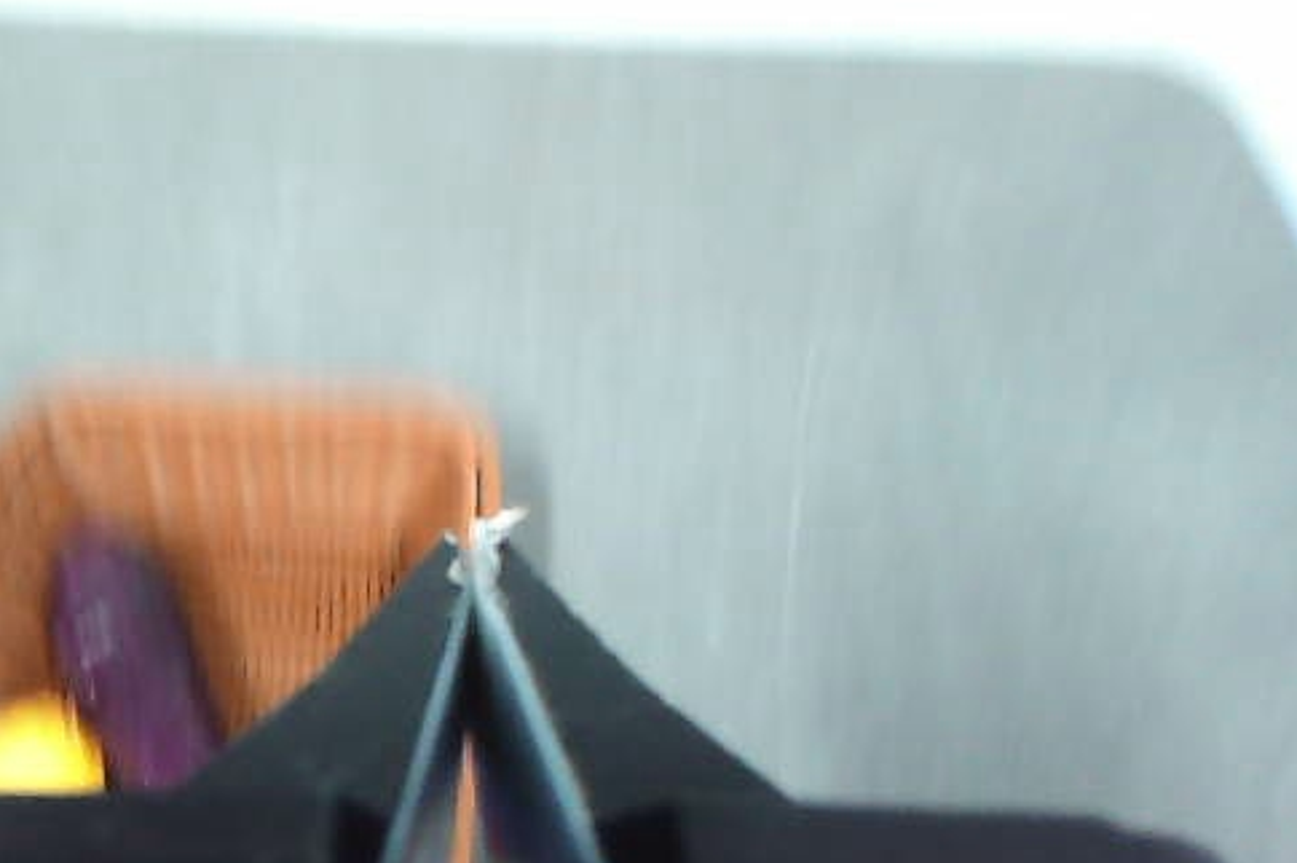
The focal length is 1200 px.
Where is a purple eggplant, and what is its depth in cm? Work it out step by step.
Position in the image: (124, 649)
Edge pixels: (62, 678), (190, 637)
Apparent size = sqrt((190 - 62)^2 + (678 - 637)^2) = 134 px
True size ≈ 4.4 cm
Distance = focal length * true size / apparent size = 1200 * 4.4 / 134 = 39.4 cm
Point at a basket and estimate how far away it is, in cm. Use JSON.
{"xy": [285, 507], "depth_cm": 48.6}
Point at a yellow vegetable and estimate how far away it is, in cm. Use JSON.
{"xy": [28, 749], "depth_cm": 37.9}
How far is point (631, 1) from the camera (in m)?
0.713
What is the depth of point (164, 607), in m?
0.421
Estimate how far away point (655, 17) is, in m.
0.720
